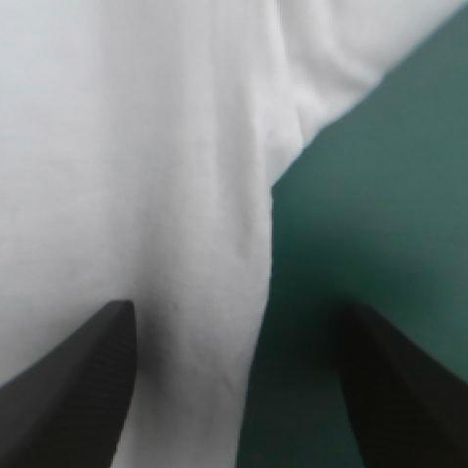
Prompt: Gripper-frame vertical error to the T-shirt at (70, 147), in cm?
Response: Up by 4.7 cm.

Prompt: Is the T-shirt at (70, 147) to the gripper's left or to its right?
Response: Left.

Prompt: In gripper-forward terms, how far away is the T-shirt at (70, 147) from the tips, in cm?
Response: 1.1 cm.

